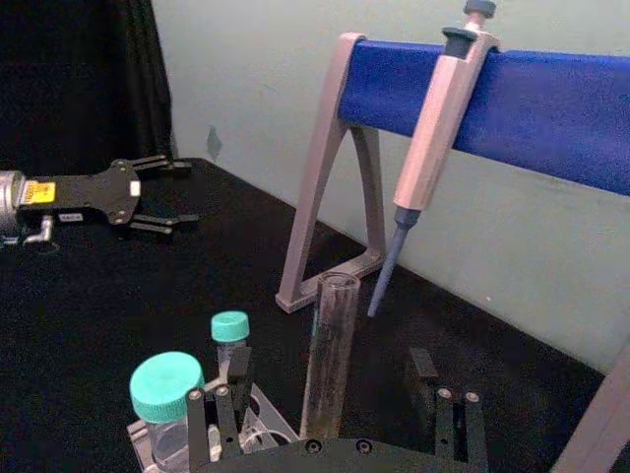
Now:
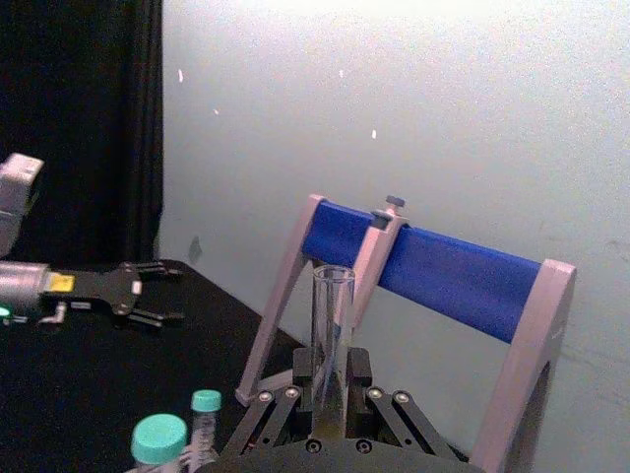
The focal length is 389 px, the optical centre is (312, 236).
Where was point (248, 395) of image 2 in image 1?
[290, 301]
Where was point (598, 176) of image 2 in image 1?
out of view
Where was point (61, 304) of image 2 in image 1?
[46, 219]
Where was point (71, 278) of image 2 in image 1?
[52, 185]
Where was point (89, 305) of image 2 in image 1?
[80, 217]
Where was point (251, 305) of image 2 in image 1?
[282, 197]
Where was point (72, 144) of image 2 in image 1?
[48, 31]
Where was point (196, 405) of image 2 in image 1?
[216, 334]
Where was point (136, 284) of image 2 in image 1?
[134, 185]
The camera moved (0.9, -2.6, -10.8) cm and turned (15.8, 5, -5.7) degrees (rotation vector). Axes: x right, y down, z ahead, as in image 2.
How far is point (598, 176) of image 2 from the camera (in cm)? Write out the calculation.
In image 1: out of view, so can't triangulate
Depth by eye ≈ 35.8 cm
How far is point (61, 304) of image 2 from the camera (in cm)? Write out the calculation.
In image 1: (46, 219)
Lens distortion: small
Corrected for the turn = (46, 219) rotated by (-15.8, -5, 5.7) degrees = (-15, 299)
Disparity in x = -15 − 61 = -76 px
Pixels from centre = -15 − 312 = -327 px
Depth = (focal length × move right − pixels from centre × move ahead) / disparity = (389 × 0.9 − (-327) × (-10.8)) / (-76) = (350.1 − 3531.6) / (-76) = -3181.5 / (-76) = 41.9 cm
